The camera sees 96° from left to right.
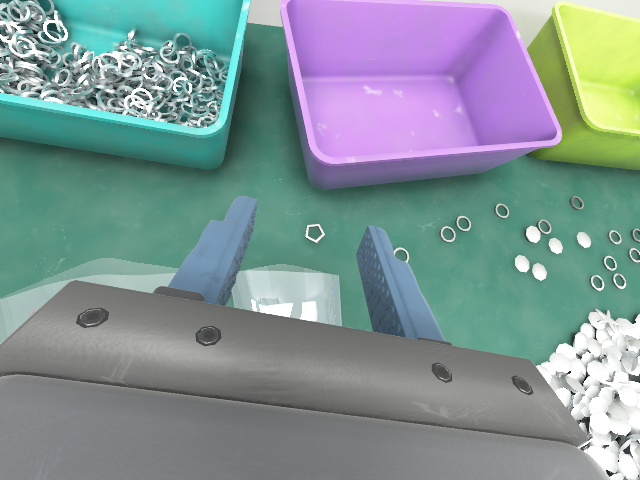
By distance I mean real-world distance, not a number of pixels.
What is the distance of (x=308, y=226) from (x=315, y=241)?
18mm

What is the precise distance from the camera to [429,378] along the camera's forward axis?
62 mm

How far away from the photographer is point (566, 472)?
0.169ft

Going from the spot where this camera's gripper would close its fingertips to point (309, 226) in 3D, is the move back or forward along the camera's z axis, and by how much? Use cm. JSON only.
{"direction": "forward", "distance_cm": 15.9}

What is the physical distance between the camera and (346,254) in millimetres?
315

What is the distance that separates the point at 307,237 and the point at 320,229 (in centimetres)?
1.7

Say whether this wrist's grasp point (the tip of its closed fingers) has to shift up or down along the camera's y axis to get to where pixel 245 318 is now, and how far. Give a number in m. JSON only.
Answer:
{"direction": "down", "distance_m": 0.023}

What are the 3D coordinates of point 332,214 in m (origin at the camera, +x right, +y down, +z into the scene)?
(0.014, -0.029, 0.324)

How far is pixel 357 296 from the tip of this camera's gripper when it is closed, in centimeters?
17.2

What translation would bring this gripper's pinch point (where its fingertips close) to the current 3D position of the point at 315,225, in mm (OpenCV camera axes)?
(1, -10, 161)

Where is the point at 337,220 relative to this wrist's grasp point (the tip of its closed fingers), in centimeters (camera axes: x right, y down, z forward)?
(2.5, -1.6, 17.1)

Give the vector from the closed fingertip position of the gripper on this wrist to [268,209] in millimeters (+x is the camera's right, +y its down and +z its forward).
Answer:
(-50, -27, 159)

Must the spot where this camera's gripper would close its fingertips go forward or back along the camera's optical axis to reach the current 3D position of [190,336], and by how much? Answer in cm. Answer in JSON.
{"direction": "back", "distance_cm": 9.7}

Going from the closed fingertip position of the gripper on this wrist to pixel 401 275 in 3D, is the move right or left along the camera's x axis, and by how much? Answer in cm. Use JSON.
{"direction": "right", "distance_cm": 3.8}

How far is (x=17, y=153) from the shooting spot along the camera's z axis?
0.913 feet

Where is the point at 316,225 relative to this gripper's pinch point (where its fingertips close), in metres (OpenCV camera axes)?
(0.002, -0.010, 0.161)

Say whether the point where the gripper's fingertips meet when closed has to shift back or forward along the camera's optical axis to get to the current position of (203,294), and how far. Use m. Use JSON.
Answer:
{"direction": "back", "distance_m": 0.071}

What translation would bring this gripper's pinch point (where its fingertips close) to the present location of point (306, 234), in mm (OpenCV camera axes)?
(-9, 0, 156)

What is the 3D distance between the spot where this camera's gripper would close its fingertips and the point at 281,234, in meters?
0.158
